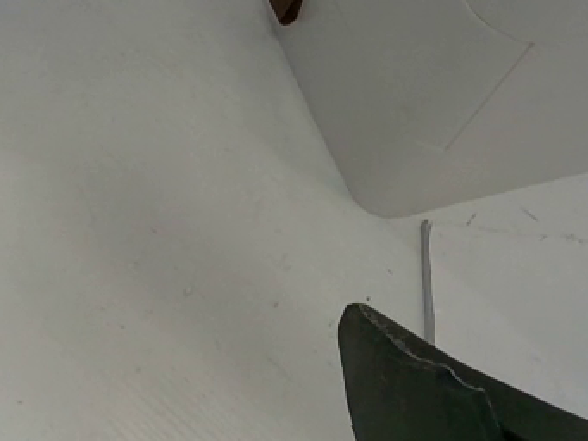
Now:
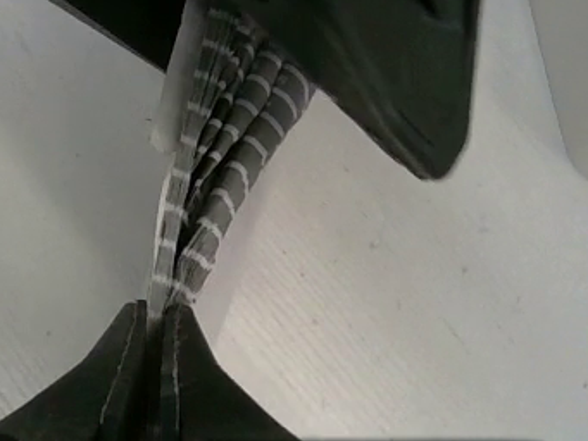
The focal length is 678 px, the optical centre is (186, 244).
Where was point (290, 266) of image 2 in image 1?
[110, 320]
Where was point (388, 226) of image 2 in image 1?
[199, 274]
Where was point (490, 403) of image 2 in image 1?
[320, 424]
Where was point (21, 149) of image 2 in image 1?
out of view
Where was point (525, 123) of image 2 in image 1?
[309, 174]
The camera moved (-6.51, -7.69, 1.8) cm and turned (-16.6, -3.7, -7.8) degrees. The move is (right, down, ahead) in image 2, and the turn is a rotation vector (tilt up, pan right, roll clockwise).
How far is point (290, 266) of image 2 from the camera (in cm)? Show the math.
Match in image 1: (110, 320)
Lens distortion: small
Corrected for the turn = (110, 320) rotated by (16.6, 3.7, 7.8) degrees = (157, 114)
Disparity in y = 114 - 266 = -152 px
Pixels from centre = 114 - 244 = -130 px
Depth = (focal length * move down - pixels from centre * move ahead) / disparity = (678 * (-7.69) - (-130) * 1.8) / (-152) = (-5213.82 - (-234)) / (-152) = -4979.82 / (-152) = 32.8 cm
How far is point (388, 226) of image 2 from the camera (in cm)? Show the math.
Match in image 1: (199, 274)
Lens distortion: small
Corrected for the turn = (199, 274) rotated by (16.6, 3.7, 7.8) degrees = (254, 79)
Disparity in y = 79 - 226 = -147 px
Pixels from centre = 79 - 244 = -165 px
Depth = (focal length * move down - pixels from centre * move ahead) / disparity = (678 * (-7.69) - (-165) * 1.8) / (-147) = (-5213.82 - (-297)) / (-147) = -4916.82 / (-147) = 33.4 cm
